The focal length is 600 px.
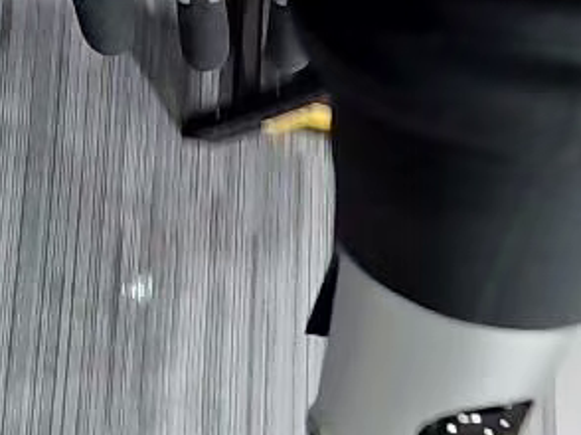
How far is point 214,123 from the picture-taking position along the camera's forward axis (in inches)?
29.23

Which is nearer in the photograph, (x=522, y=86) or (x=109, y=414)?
(x=522, y=86)

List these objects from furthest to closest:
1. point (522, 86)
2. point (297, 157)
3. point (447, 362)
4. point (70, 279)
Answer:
point (297, 157)
point (70, 279)
point (447, 362)
point (522, 86)

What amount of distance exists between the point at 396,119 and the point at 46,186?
2.043 feet

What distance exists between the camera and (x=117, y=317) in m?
0.656

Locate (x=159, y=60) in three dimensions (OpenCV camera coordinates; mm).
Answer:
(-162, -193, 721)

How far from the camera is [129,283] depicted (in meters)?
0.666

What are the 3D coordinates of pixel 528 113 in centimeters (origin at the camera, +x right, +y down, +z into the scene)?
(2.5, -1.1, 6.4)

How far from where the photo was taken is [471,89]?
0.210 ft

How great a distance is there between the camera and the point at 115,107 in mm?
677

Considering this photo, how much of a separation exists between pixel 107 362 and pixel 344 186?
62.0cm

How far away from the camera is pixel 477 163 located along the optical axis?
0.228 feet

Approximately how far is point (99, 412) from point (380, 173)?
64.0 cm

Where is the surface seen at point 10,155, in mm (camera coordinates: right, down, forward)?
(-292, -65, 613)

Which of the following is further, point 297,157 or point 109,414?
point 297,157

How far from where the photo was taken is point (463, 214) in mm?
76

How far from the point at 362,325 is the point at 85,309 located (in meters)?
0.596

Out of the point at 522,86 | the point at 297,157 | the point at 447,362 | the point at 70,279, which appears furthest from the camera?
the point at 297,157

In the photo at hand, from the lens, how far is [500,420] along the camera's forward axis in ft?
0.317

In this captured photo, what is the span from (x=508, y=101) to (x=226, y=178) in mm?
704

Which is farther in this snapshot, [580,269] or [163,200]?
[163,200]

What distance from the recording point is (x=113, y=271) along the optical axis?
0.658m
